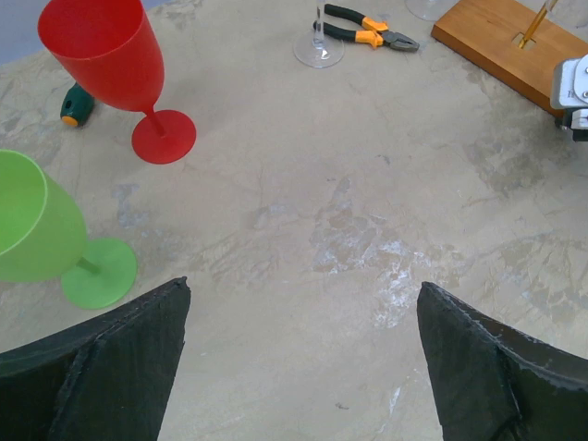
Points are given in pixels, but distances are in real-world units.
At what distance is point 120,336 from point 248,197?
35.4 centimetres

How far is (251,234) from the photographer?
0.431m

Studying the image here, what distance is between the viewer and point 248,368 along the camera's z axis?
0.378 metres

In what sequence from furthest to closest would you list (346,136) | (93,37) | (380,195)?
(346,136) > (380,195) > (93,37)

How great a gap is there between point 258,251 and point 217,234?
0.048m

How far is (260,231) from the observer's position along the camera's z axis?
432mm

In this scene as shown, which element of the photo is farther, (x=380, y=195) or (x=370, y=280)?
(x=380, y=195)

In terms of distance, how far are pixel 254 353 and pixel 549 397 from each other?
347 mm

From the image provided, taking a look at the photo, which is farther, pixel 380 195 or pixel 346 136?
pixel 346 136

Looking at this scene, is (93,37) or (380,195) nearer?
(93,37)

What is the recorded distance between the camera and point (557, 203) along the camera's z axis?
1.423 ft

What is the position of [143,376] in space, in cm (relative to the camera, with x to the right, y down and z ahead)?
(-4.1, 4.2, 11.0)

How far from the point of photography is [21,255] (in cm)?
26.7

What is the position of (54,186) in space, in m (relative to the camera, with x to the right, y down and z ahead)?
(-0.164, -0.023, 0.284)

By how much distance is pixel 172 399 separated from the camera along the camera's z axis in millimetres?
370

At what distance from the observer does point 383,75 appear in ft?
1.675

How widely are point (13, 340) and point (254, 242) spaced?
0.806 ft

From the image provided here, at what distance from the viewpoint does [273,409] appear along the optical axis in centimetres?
36.3

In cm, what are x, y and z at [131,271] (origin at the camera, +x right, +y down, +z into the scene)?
(-16.5, 5.2, 41.7)

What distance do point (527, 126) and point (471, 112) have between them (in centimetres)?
7.1

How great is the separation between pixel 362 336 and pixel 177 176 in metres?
0.268

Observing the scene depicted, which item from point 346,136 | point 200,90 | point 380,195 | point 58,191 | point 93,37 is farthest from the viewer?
point 200,90

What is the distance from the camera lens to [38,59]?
53.3 cm
